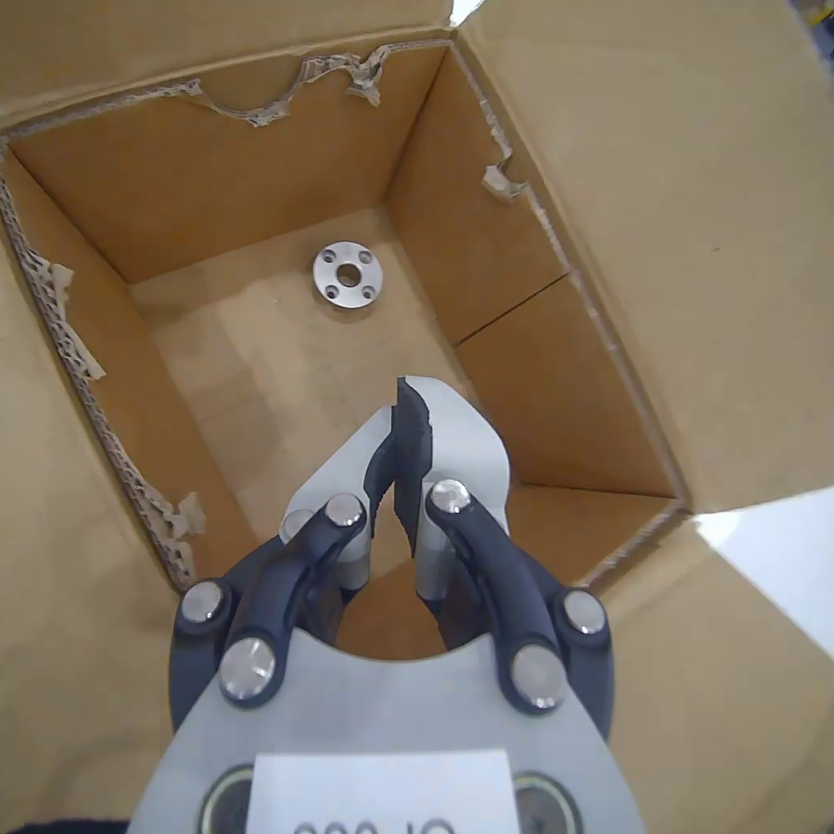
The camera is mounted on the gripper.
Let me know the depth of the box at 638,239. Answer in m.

~0.183m

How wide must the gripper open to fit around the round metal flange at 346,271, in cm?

~5.6cm

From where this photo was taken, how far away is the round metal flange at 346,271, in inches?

~12.6in

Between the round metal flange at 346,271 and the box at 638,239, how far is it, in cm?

~21.5cm

